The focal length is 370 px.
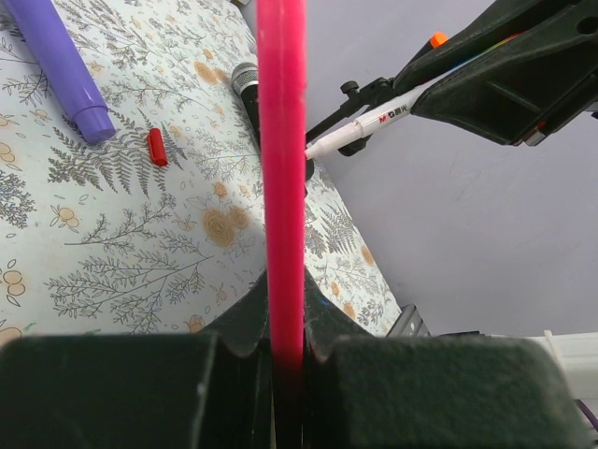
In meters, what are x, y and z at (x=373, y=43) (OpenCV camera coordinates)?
(0.155, -0.351, 0.693)

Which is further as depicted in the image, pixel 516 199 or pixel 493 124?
pixel 516 199

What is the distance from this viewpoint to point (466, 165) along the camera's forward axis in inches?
25.22

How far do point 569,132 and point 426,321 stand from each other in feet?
1.314

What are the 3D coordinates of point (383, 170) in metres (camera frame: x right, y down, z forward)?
(0.179, -0.111, 0.713)

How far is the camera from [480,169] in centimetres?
63.1

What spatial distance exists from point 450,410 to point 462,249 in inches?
27.49

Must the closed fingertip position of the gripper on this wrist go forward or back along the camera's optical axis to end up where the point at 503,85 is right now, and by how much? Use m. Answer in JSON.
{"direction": "forward", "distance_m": 0.029}

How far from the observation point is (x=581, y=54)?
0.173 metres

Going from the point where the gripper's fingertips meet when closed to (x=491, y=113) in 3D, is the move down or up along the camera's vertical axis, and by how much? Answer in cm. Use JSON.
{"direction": "up", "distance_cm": 7.8}

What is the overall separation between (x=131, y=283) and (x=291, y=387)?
24.1cm

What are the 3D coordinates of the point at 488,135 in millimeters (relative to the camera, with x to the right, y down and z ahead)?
(107, -51, 199)

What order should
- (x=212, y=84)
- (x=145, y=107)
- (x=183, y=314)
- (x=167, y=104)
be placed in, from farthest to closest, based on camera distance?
(x=212, y=84)
(x=167, y=104)
(x=145, y=107)
(x=183, y=314)

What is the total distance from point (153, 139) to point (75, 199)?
0.114 metres

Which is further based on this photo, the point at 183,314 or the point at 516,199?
the point at 516,199

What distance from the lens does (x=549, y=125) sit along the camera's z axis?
0.206 meters

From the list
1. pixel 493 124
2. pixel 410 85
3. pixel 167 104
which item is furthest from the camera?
pixel 167 104

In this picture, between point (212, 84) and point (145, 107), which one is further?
point (212, 84)

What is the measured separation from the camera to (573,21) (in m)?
0.163

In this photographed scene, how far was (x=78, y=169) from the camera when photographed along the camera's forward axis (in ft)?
0.956

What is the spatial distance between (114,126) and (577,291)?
0.707 metres

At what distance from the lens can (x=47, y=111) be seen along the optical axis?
293 mm

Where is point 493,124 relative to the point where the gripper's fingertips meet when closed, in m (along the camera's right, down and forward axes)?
(0.112, -0.074, 0.049)

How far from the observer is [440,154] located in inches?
25.97

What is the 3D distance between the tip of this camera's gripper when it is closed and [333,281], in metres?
0.396

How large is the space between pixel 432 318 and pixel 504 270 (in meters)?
0.158

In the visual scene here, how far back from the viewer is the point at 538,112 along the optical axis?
19.5cm
